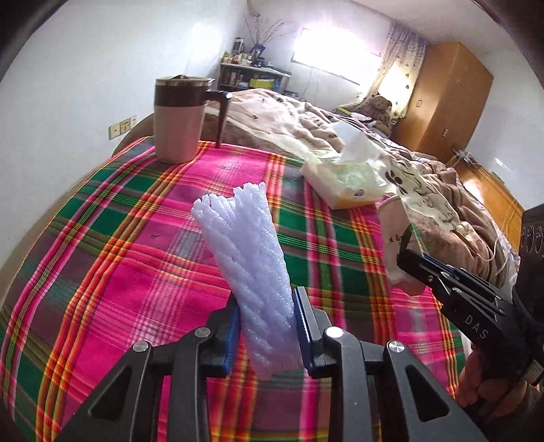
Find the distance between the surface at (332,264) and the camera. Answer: 22.5 cm
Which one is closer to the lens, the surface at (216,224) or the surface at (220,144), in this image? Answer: The surface at (216,224)
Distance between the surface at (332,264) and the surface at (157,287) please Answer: 17.9 cm
